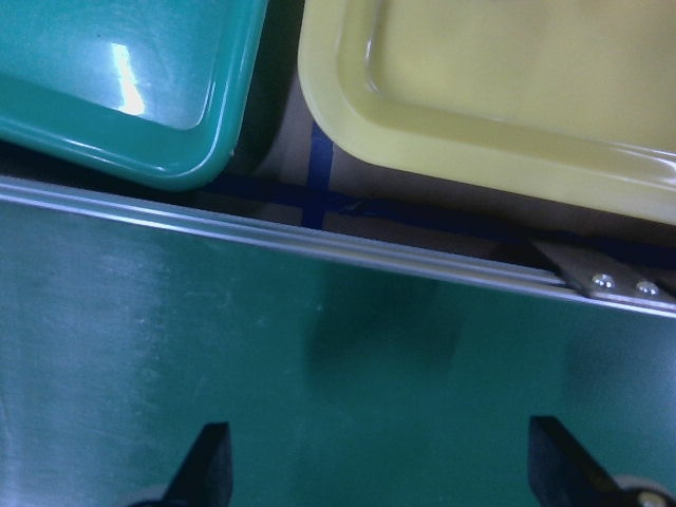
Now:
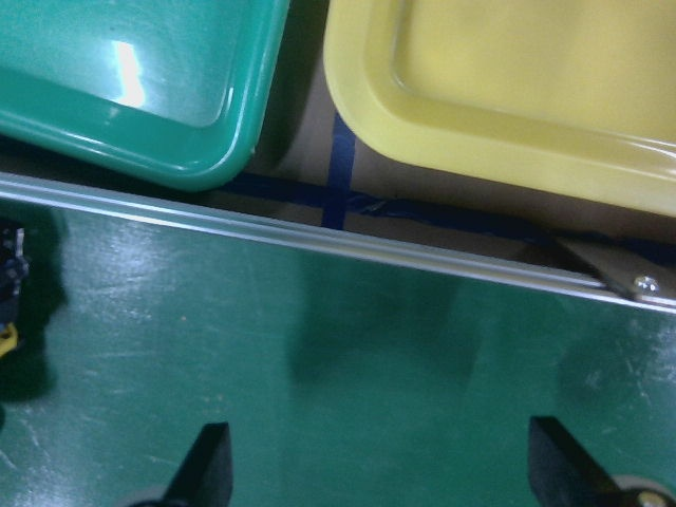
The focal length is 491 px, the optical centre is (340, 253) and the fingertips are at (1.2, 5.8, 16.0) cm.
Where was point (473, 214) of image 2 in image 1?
[448, 214]
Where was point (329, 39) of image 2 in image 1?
[303, 46]
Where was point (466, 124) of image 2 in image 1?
[437, 128]
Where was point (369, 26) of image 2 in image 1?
[340, 35]
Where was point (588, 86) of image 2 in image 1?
[557, 90]
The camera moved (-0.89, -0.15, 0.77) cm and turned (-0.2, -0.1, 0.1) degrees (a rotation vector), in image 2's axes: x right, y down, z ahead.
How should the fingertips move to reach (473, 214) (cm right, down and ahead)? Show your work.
In image 1: (448, 214)
Lens distortion: small
With the camera's turn undone = (448, 214) rotated by (0.2, 0.1, -0.1) degrees = (449, 212)
Parallax in x = 449 - 473 = -24 px
Pixels from centre = 449 - 340 = 109 px
Depth = (focal length × move right - pixels from centre × move ahead) / parallax = (491 × (-0.89) - 109 × 0.77) / (-24) = (-436.99 - 83.93) / (-24) = -520.92 / (-24) = 21.7 cm
Right of the camera = (x - centre x) × depth / focal length = (473 - 340) × 21.7 / 491 = 5.9 cm
Down from the camera = (y - centre y) × depth / focal length = (214 - 253) × 21.7 / 491 = -1.7 cm
From the fingertips = (right, down, depth) - fingertips = (5.9, -1.7, 21.7) - (1.2, 5.8, 16.0) = (4.7, -7.5, 5.7) cm
Between the fingers? no
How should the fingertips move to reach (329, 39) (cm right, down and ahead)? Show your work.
In image 1: (303, 46)
Lens distortion: small
With the camera's turn undone = (303, 46) rotated by (0.2, 0.1, -0.1) degrees = (303, 44)
Parallax in x = 303 - 329 = -26 px
Pixels from centre = 303 - 340 = -37 px
Depth = (focal length × move right - pixels from centre × move ahead) / parallax = (491 × (-0.89) - (-37) × 0.77) / (-26) = (-436.99 - (-28.49)) / (-26) = -408.5 / (-26) = 15.7 cm
Right of the camera = (x - centre x) × depth / focal length = (329 - 340) × 15.7 / 491 = -0.4 cm
Down from the camera = (y - centre y) × depth / focal length = (39 - 253) × 15.7 / 491 = -6.8 cm
From the fingertips = (right, down, depth) - fingertips = (-0.4, -6.8, 15.7) - (1.2, 5.8, 16.0) = (-1.6, -12.6, -0.3) cm
Between the fingers? no
